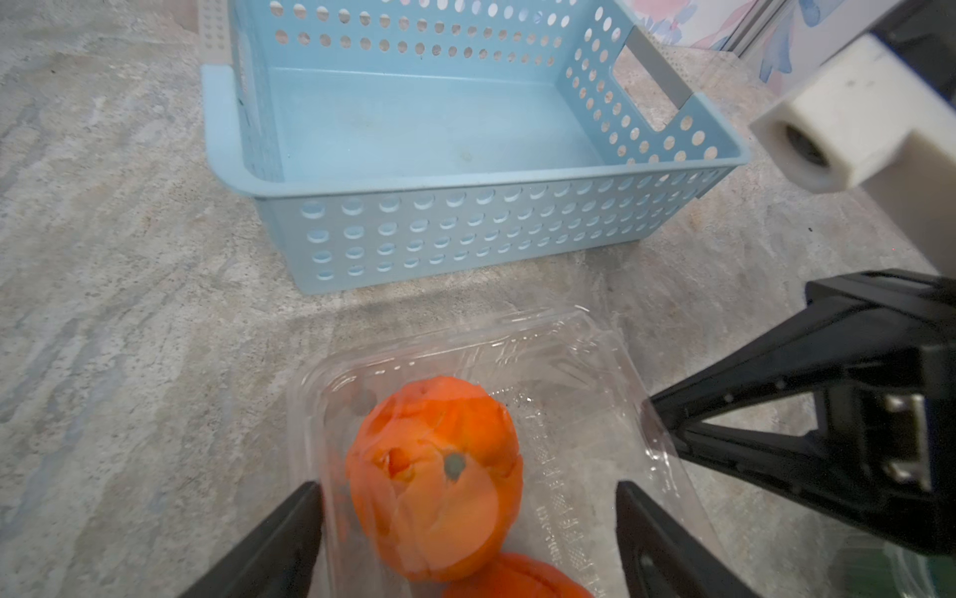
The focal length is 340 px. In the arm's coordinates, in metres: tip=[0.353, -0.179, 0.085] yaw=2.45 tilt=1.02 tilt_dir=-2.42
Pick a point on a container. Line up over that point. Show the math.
Container: pixel (568, 414)
Going straight down, the gripper lands at: (433, 501)
Gap right in the image ≈ 0.078 m
Gap up in the image ≈ 0.041 m
Image right, in the arm's axes = (cos(yaw), sin(yaw)) = (cos(2.45), sin(2.45)) = (-0.770, 0.638)
Image up, in the arm's axes = (-sin(yaw), cos(yaw)) = (-0.638, -0.770)
Move = gap right × image right + gap up × image up = 0.078 × (-0.770, 0.638) + 0.041 × (-0.638, -0.770) = (-0.086, 0.018) m
Target = tip + move = (0.353, -0.179) + (-0.086, 0.018) = (0.267, -0.161) m
Distance to move = √((-0.086)² + 0.018²) = 0.088 m
Lined up to begin with (within 0.02 m)? 0.088 ≥ 0.02, so no
